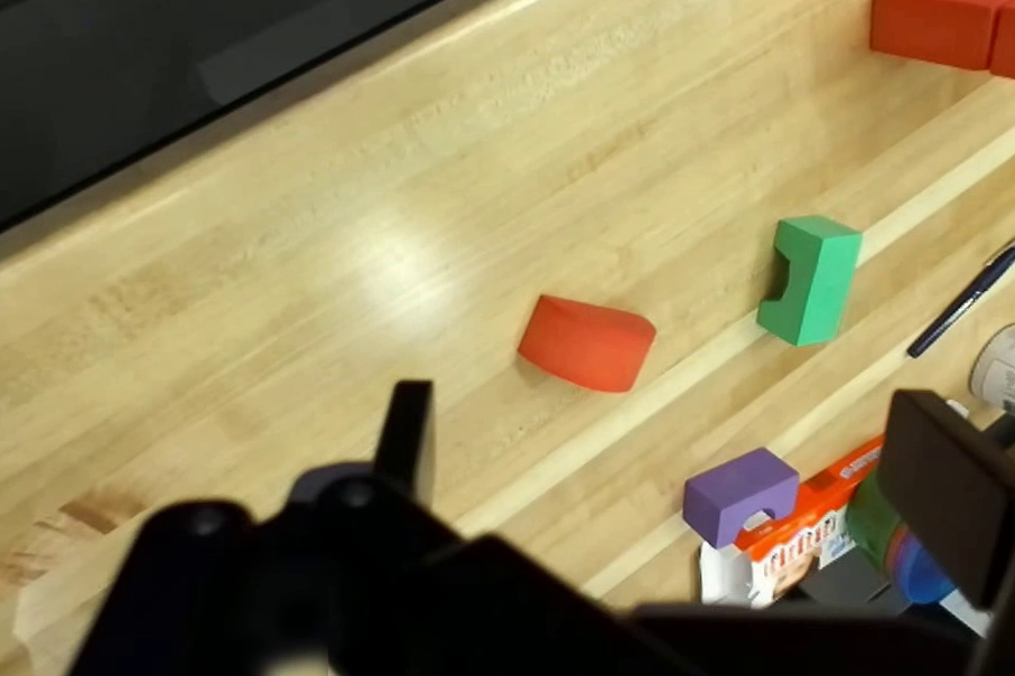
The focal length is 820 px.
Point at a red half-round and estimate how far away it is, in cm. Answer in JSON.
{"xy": [588, 344], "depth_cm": 43.6}
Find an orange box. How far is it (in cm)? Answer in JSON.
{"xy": [818, 493], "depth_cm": 66.6}
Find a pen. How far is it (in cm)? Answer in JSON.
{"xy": [971, 298], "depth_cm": 67.7}
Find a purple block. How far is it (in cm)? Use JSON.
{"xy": [732, 493], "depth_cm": 58.3}
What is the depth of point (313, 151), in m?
0.353
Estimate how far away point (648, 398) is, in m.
0.535
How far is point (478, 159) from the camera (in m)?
0.394
